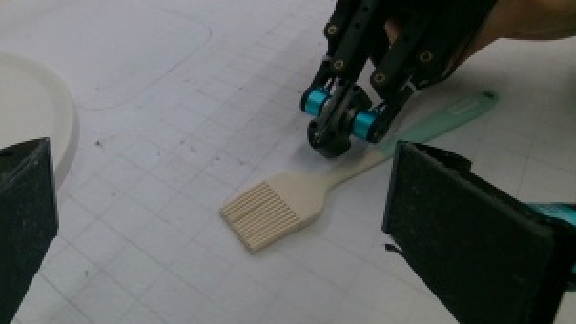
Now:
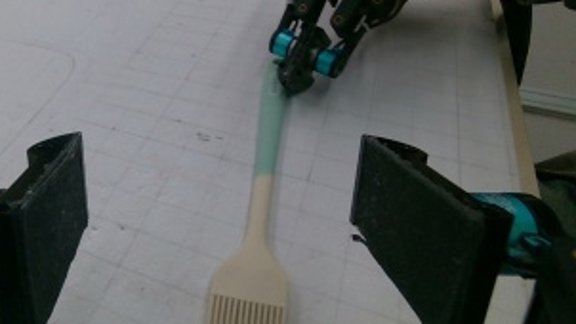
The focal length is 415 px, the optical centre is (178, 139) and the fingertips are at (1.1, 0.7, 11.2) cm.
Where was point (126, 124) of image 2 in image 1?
[253, 87]
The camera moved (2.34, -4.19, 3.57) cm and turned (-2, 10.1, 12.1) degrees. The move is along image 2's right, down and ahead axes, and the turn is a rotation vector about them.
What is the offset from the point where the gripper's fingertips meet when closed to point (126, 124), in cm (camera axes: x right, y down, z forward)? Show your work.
Match in image 1: (253, 87)
Lens distortion: small
With the camera's turn undone = (253, 87) rotated by (2, -10.1, -12.1) degrees = (166, 66)
Shift in y = 66 − 124 = -58 px
Pixels from centre = 66 − 139 = -73 px
Depth = (focal length × move down − pixels from centre × move ahead) / shift = (415 × (-4.19) − (-73) × 3.57) / (-58) = (-1738.85 − (-260.61)) / (-58) = -1478.24 / (-58) = 25.5 cm
Right of the camera = (x − centre x) × depth / focal length = (126 − 178) × 25.5 / 415 = -3.2 cm
Down from the camera = (y − centre y) × depth / focal length = (124 − 139) × 25.5 / 415 = -0.9 cm
Offset = (right, down, depth) − fingertips = (-3.2, -0.9, 25.5) − (1.1, 0.7, 11.2) = (-4.3, -1.6, 14.3) cm
Is that point where the fingertips would close? no
